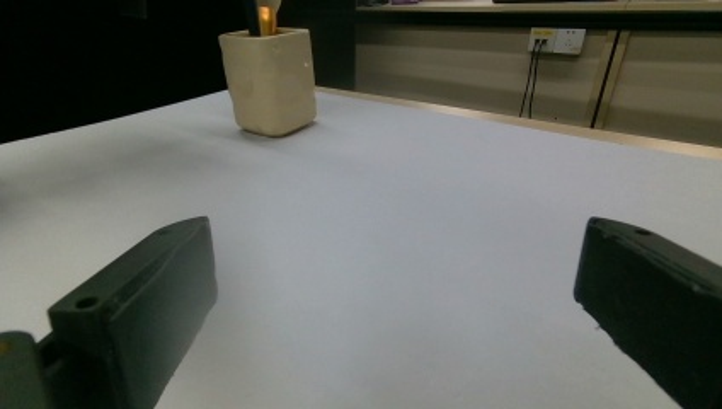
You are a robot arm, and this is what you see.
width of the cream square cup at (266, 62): 10 centimeters
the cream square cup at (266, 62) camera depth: 38 centimeters
